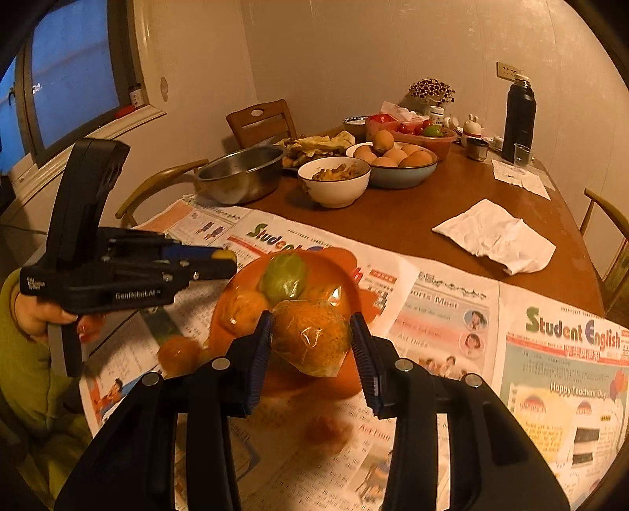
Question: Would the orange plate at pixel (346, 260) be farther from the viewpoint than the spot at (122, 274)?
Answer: Yes.

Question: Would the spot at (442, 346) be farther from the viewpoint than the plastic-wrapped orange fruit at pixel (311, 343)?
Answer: Yes.

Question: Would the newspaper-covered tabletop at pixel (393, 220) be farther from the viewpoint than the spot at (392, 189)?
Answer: No.

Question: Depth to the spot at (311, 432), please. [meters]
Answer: About 0.12 meters.

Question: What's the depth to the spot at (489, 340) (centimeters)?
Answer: About 17 centimeters.

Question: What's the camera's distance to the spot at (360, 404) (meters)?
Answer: About 0.15 meters.

